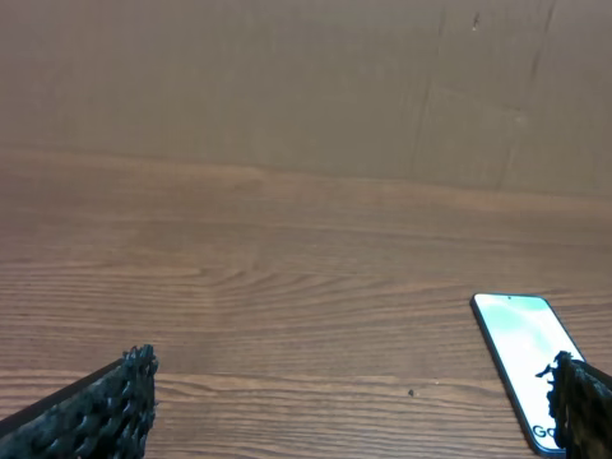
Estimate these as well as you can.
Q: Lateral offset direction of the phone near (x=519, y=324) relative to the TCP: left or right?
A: Right, no doubt.
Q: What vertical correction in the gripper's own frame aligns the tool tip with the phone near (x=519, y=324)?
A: Shift 16.3 cm down.
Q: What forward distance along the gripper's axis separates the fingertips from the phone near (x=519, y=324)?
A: About 22.1 cm along the axis.
